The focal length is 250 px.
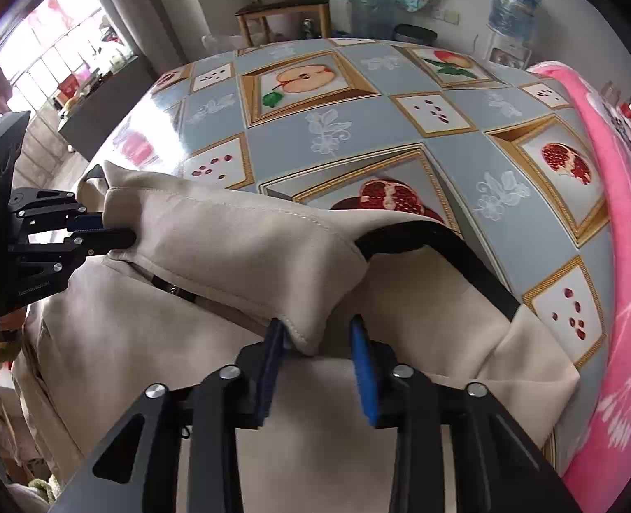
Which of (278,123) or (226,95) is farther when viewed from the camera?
(226,95)

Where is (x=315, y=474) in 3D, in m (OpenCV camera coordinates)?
(0.000, 0.102, 0.086)

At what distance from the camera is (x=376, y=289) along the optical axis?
0.424 ft

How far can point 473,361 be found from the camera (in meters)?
0.103

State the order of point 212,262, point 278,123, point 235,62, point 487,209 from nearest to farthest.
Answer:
point 212,262 → point 487,209 → point 278,123 → point 235,62

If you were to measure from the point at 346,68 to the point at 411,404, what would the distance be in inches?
12.31

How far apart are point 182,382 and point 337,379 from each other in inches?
3.43

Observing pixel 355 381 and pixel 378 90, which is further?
pixel 378 90

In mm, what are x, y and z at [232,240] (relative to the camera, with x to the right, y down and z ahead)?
(-42, -8, 123)

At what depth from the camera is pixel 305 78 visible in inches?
9.11

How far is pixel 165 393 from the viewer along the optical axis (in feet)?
0.198

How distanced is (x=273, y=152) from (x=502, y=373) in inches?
8.50

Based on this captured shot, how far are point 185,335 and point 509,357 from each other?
0.579ft

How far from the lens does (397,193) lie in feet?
0.533

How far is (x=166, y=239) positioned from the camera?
13.3cm

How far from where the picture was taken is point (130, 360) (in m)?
0.124

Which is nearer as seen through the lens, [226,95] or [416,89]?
[416,89]

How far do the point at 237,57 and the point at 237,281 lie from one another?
1.198ft

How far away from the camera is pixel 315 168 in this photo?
0.582 feet

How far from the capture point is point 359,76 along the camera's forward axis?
0.223 m

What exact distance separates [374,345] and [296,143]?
0.539 ft

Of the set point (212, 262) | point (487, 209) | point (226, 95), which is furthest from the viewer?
point (226, 95)

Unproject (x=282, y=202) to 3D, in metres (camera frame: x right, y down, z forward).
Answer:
(-0.017, -0.029, 0.130)
